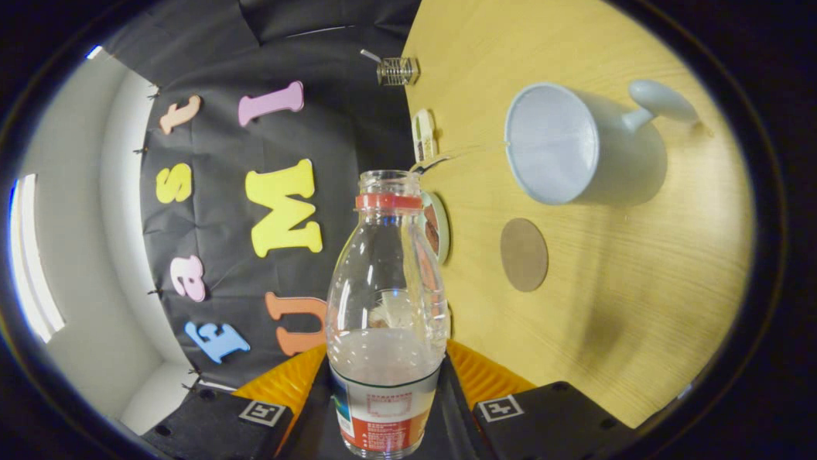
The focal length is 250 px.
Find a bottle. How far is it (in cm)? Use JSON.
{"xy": [385, 311], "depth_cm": 9.9}
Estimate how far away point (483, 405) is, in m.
0.068
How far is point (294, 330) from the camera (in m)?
0.900
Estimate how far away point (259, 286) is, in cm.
87.6
